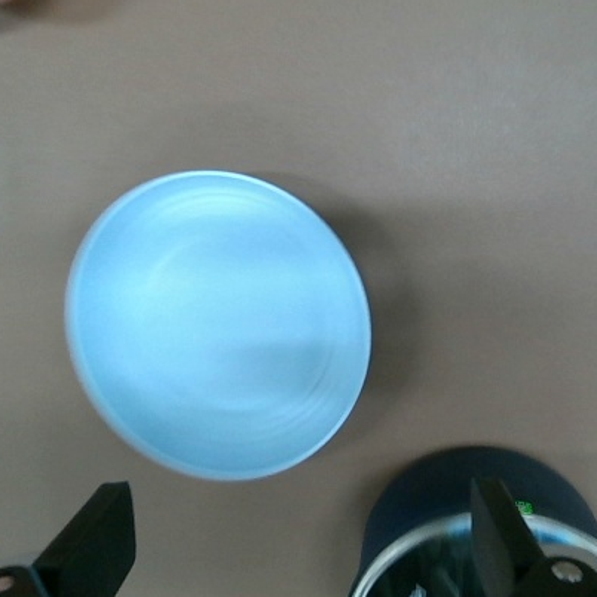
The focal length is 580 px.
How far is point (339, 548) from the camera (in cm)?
40.5
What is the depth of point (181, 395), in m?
0.39
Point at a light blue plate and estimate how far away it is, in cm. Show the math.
Location: (220, 317)
Opposite edges: (105, 212), (330, 437)
Apparent span = sqrt((330 - 105)^2 + (437 - 212)^2) = 318 px
Physical span: about 20.2 cm
Distance from the camera = focal length * physical span / apparent span = 580 * 20.2 / 318 = 36.8 cm
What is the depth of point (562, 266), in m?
0.35
